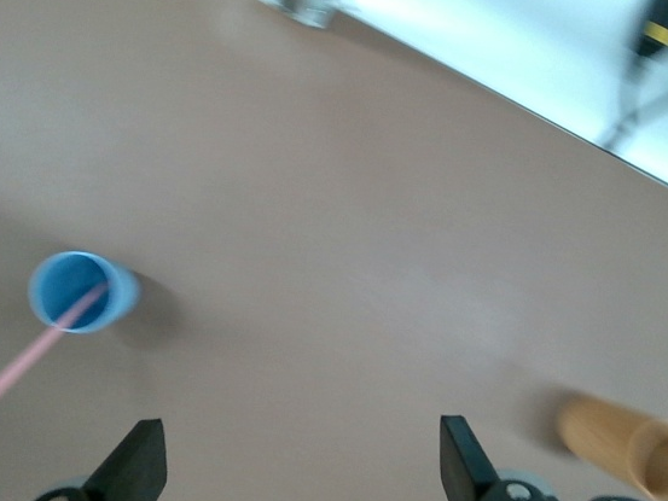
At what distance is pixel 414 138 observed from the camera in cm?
59.4

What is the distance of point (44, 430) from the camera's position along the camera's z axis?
530mm

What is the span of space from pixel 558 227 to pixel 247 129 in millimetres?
419

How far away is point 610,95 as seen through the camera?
1.974 ft

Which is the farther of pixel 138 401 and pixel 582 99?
pixel 582 99

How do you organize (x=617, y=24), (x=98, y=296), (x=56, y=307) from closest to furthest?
(x=56, y=307) < (x=98, y=296) < (x=617, y=24)

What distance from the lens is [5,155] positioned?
539 millimetres

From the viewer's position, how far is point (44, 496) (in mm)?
104

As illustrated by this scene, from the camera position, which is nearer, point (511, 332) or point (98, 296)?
point (98, 296)

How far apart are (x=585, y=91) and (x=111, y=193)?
0.61 meters

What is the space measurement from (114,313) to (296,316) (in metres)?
0.20

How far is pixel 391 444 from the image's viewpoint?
1.880 feet

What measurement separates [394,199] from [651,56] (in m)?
0.37

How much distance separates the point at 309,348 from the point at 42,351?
0.31 m

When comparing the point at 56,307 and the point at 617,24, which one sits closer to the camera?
the point at 56,307

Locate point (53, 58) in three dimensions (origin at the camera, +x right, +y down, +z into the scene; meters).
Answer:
(-0.331, -0.227, 0.550)

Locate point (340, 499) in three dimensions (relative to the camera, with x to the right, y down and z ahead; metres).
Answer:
(0.008, 0.303, 0.563)

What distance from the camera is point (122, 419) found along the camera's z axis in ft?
1.77

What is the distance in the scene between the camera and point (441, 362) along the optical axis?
23.01 inches

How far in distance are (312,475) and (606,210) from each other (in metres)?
0.51

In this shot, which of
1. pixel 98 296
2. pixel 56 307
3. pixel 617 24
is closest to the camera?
pixel 56 307

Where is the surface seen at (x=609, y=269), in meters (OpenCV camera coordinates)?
(0.365, 0.026, 0.614)

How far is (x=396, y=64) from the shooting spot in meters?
0.60
